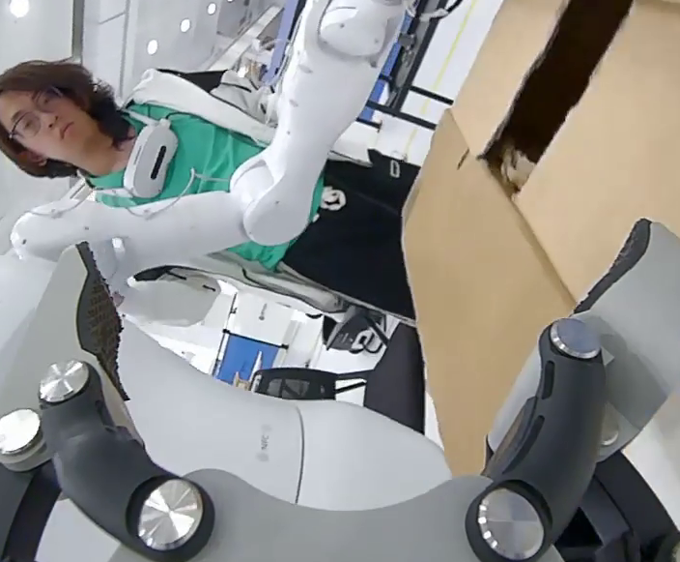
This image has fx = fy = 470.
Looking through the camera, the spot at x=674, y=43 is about 6.6 inches away.
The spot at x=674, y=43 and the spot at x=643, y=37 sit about 0.8 inches from each other.
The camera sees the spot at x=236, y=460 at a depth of 18.2 inches.
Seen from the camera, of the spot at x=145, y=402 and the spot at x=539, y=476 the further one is the spot at x=145, y=402.
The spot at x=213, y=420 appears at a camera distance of 18.8 inches.
